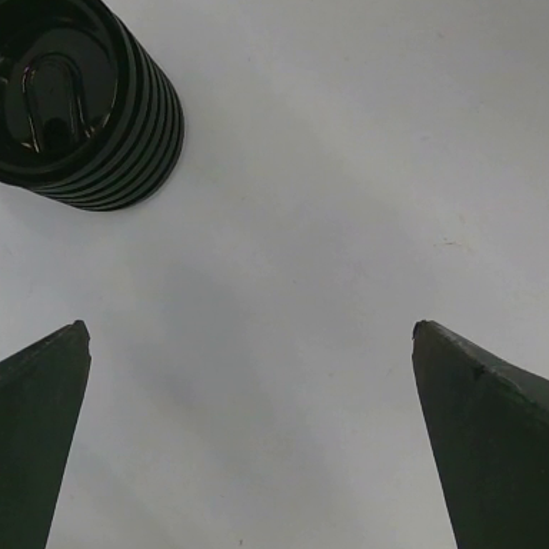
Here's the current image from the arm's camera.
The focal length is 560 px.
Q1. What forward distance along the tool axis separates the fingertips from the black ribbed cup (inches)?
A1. 5.5 in.

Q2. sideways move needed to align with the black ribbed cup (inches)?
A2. 3.5 in left.

